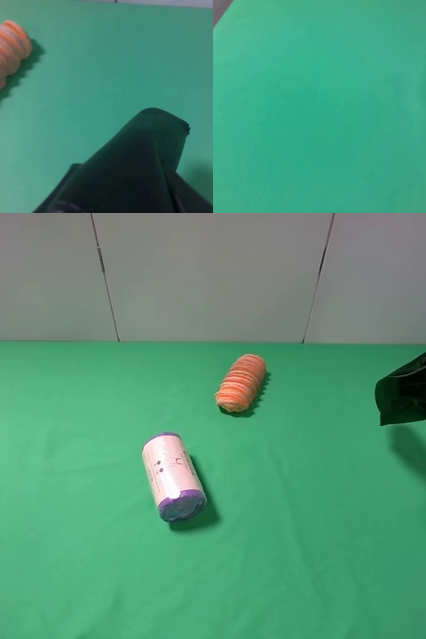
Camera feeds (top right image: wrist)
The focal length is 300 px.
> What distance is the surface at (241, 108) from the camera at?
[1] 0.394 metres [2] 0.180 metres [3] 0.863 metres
[1] 0.394 metres
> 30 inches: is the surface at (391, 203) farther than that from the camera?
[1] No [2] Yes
[1] No
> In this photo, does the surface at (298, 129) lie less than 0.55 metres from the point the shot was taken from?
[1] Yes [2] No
[1] Yes
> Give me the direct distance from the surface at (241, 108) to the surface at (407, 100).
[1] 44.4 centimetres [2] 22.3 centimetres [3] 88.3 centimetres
[2] 22.3 centimetres
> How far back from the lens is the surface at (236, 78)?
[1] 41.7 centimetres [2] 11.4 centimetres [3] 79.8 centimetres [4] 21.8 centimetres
[1] 41.7 centimetres
